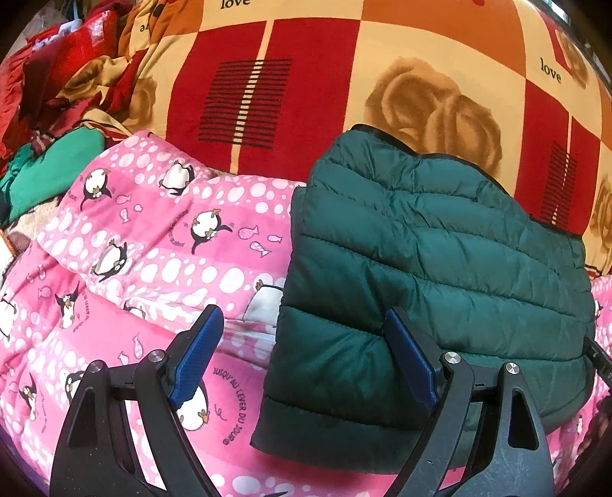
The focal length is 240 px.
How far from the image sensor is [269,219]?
240mm

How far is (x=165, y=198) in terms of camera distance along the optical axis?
0.248 metres

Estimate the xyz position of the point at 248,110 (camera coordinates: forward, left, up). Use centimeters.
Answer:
(26.8, 7.3, 18.6)

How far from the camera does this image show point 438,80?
0.201 m

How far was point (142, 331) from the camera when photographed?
158 mm

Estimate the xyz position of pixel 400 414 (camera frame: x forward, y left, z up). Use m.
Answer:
(0.086, -0.046, -0.078)

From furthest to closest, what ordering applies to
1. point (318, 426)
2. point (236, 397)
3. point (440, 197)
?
point (440, 197) → point (236, 397) → point (318, 426)

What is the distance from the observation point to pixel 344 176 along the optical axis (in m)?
0.163

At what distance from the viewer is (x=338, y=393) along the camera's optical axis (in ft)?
0.306

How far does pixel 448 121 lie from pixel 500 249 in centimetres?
19.1

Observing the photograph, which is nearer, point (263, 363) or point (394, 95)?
point (263, 363)

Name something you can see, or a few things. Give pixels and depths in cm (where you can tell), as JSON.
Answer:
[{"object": "dark green quilted jacket", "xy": [440, 267], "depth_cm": 12.2}, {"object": "pink penguin-print blanket", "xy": [153, 237], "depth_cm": 21.1}, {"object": "green garment", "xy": [42, 172]}]

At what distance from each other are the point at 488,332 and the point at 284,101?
1.043 feet

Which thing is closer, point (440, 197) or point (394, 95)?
point (440, 197)

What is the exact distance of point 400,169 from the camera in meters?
0.167

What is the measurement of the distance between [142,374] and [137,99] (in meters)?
0.445

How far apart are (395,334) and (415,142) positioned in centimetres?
24.2

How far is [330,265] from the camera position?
0.123m
